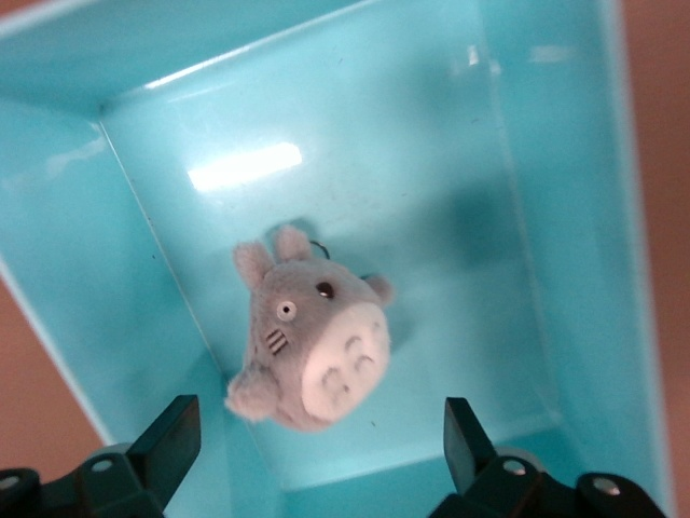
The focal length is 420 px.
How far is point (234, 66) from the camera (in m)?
0.229
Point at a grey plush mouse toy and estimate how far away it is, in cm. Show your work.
Position in the image: (317, 355)
Edge pixels: (304, 431), (314, 257)
Apparent span = sqrt((314 - 304)^2 + (431 - 257)^2) = 174 px
True span: about 9.0 cm
Depth = focal length * true span / apparent span = 420 * 9.0 / 174 = 21.7 cm
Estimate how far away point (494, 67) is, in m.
0.224
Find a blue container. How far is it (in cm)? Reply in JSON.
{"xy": [444, 139], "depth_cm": 23.9}
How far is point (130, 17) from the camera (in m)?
0.160
